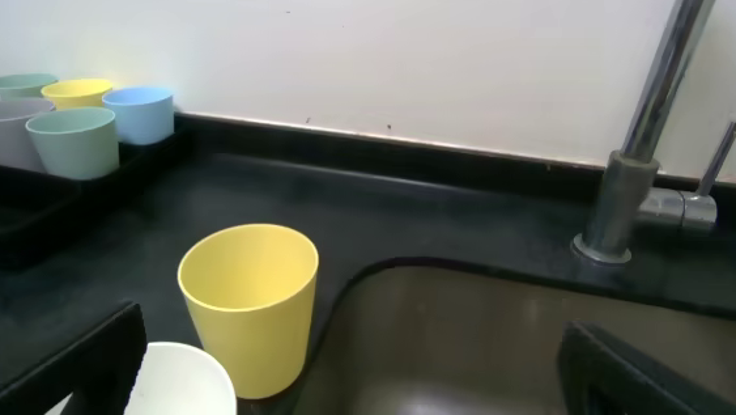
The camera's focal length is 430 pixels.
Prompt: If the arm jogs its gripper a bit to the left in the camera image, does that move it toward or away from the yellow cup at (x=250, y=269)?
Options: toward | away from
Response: toward

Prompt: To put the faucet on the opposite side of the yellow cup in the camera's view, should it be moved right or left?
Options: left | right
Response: left

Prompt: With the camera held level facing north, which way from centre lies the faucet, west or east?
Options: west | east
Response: east

